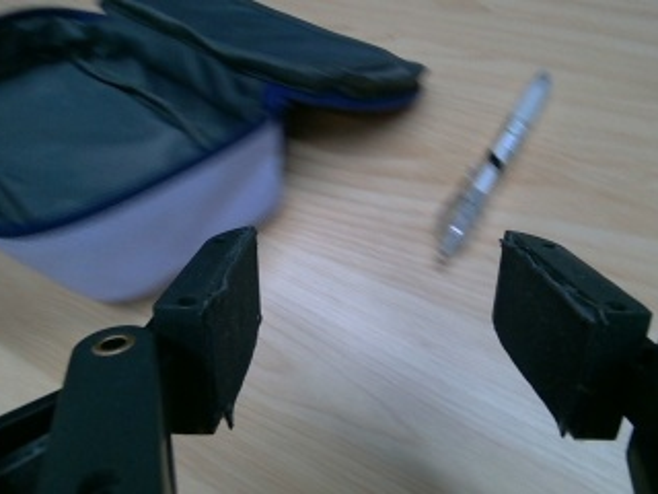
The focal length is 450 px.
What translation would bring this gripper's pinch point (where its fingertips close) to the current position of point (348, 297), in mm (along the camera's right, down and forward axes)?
(-4, 13, 61)

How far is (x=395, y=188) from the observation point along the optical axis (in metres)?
0.208

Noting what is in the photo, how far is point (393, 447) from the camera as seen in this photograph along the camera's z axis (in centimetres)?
13.8

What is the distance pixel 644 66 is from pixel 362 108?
177 mm

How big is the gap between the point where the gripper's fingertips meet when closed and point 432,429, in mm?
63

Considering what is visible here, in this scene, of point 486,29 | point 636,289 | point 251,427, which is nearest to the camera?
point 251,427

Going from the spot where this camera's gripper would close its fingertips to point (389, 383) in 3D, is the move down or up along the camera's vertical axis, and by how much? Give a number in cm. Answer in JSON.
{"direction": "down", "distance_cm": 4.0}

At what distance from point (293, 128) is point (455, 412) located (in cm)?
16.3

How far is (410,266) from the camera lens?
0.180 m

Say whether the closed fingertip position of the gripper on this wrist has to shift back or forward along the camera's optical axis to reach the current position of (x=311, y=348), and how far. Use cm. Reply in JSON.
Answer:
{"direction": "forward", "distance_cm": 4.8}

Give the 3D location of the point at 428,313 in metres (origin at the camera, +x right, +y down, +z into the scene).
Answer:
(0.037, 0.025, 0.166)

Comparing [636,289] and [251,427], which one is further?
[636,289]

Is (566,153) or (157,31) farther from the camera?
(157,31)

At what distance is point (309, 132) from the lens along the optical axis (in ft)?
0.777

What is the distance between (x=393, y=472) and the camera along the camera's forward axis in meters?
0.134

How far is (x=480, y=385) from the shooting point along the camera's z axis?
0.148 meters

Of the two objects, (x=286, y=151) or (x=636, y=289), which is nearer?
(x=636, y=289)

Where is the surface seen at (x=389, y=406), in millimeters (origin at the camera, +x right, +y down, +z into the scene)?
(20, 52, 146)

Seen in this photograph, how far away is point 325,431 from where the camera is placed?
142 millimetres

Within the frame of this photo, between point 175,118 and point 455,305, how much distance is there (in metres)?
0.175

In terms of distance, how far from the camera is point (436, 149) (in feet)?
0.732

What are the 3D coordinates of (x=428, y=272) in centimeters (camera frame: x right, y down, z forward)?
(4.0, 1.0, 17.7)

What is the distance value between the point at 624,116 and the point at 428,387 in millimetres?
187

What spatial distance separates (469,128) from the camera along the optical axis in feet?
0.759

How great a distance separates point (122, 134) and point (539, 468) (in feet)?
0.783

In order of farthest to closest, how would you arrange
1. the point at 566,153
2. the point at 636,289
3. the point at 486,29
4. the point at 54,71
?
the point at 486,29 → the point at 54,71 → the point at 566,153 → the point at 636,289

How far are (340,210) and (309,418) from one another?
9.2 cm
